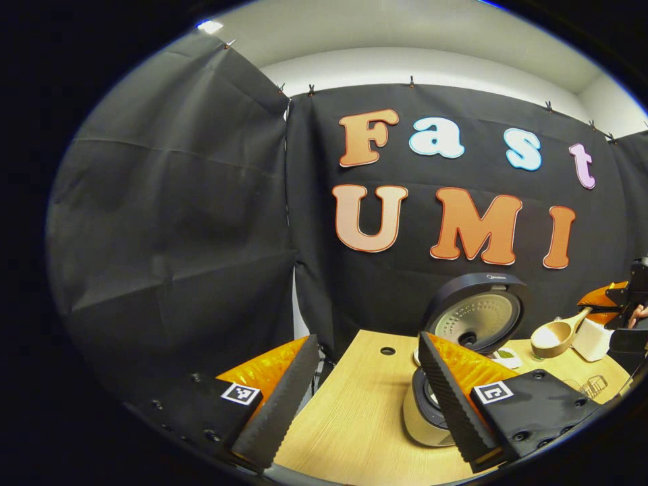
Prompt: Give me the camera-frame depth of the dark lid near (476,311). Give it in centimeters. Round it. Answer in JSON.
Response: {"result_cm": 30}

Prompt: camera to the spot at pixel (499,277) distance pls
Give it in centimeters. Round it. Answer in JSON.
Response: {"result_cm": 26}

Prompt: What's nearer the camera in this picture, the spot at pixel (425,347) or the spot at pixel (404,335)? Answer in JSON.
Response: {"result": "spot at pixel (425,347)"}

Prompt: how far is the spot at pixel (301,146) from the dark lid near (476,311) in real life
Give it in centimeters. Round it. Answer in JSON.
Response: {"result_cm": 106}

